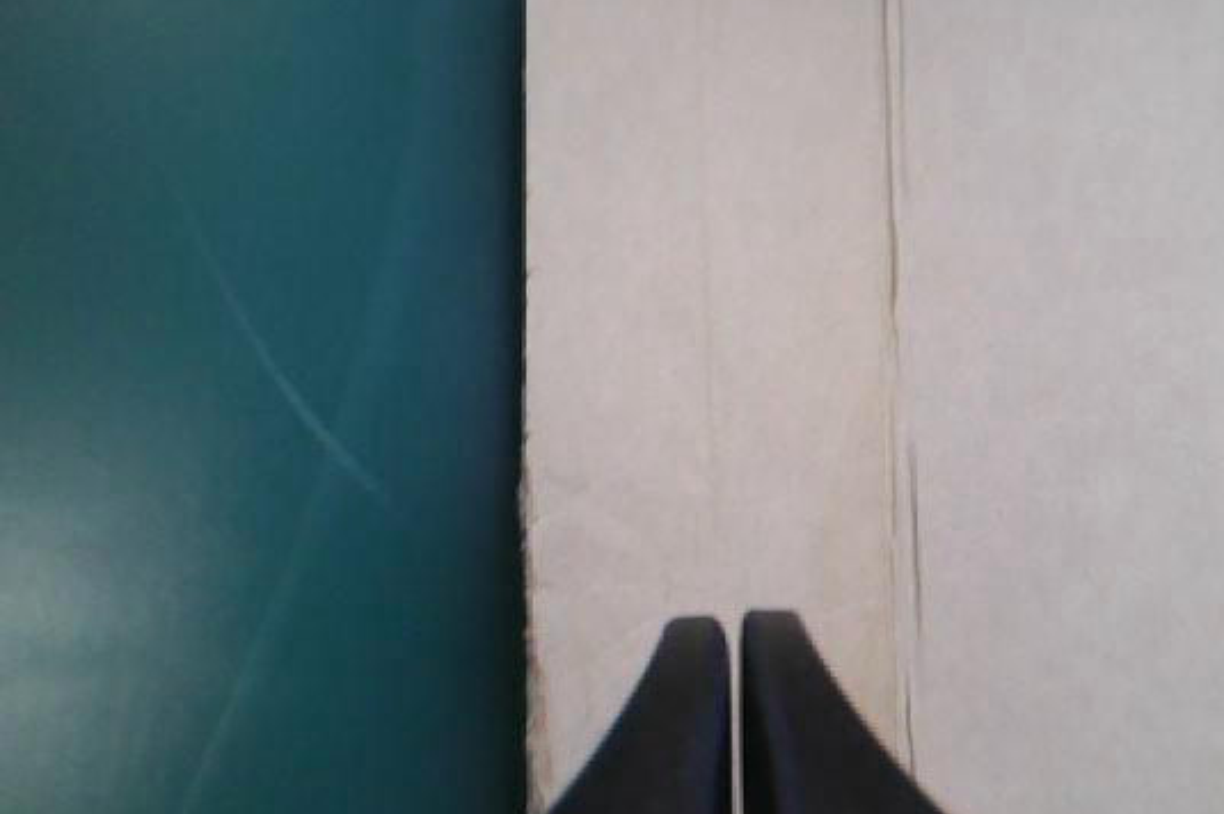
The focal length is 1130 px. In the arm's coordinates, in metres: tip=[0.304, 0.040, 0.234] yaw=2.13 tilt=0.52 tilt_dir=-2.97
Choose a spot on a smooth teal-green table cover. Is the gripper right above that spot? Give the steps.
Smooth teal-green table cover: at (232, 481)
Where the gripper would land: (596, 608)
Gap right in the image ≈ -0.084 m
Gap up in the image ≈ 0.032 m
Image right, in the arm's axes = (cos(yaw), sin(yaw)) = (cos(2.13), sin(2.13)) = (-0.531, 0.848)
Image up, in the arm's axes = (-sin(yaw), cos(yaw)) = (-0.848, -0.531)
Move = gap right * image right + gap up * image up = -0.084 * (-0.531, 0.848) + 0.032 * (-0.848, -0.531) = (0.017, -0.088) m
Target = tip + move = (0.304, 0.040) + (0.017, -0.088) = (0.321, -0.048) m
Length of the move = sqrt(0.017^2 + (-0.088)^2) = 0.090 m
Lined up (within 0.02 m)? 0.090 >= 0.02, so no
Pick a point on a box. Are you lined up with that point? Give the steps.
Box: at (1099, 412)
Where the gripper would land: (596, 608)
Gap right in the image ≈ 0.136 m
Gap up in the image ≈ 0.047 m
Image right, in the arm's axes = (cos(yaw), sin(yaw)) = (cos(2.13), sin(2.13)) = (-0.531, 0.848)
Image up, in the arm's axes = (-sin(yaw), cos(yaw)) = (-0.848, -0.531)
Move = gap right * image right + gap up * image up = 0.136 * (-0.531, 0.848) + 0.047 * (-0.848, -0.531) = (-0.112, 0.090) m
Target = tip + move = (0.304, 0.040) + (-0.112, 0.090) = (0.192, 0.130) m
Length of the move = sqrt((-0.112)^2 + 0.090^2) = 0.144 m
Lined up (within 0.02 m)? 0.144 >= 0.02, so no
